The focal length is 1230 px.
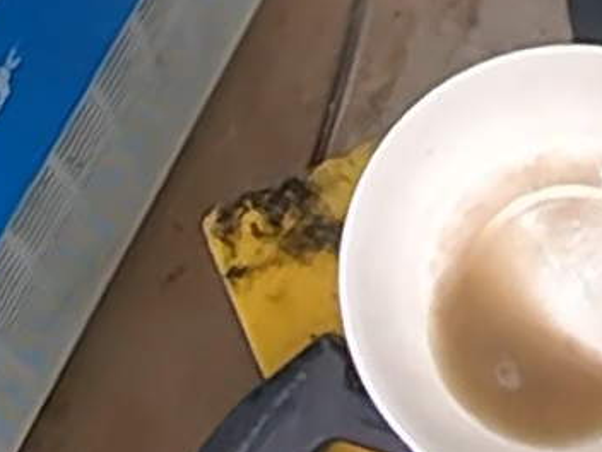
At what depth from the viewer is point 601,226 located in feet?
1.416

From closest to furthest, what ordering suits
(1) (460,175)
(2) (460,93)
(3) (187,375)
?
(2) (460,93) → (1) (460,175) → (3) (187,375)

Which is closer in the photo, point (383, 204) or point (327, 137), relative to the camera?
point (383, 204)

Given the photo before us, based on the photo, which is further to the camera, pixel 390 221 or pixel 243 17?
pixel 243 17

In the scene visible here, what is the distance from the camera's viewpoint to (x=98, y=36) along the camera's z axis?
77.6 centimetres

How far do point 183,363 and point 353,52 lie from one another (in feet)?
1.114

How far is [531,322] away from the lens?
43.5 cm

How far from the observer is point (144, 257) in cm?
112.1

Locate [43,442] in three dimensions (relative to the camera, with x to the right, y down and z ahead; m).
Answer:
(-0.218, 0.184, 1.070)

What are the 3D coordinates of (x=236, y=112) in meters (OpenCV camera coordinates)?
(-0.061, -0.108, 1.171)

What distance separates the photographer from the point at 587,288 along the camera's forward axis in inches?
16.86

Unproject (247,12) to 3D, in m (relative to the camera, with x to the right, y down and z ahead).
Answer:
(-0.049, -0.193, 1.115)

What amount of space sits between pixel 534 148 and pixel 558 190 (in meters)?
0.019

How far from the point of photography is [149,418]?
1.084 m

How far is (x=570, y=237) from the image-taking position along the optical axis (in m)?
0.434

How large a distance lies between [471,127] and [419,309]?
0.066m

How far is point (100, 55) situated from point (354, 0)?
465 millimetres

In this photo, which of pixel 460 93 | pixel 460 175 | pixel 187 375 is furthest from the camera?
pixel 187 375

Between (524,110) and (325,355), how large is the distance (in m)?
0.215

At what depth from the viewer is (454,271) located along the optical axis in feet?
1.443

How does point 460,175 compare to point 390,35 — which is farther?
point 390,35

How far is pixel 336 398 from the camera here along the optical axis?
0.587 m

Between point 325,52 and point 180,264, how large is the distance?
0.826ft
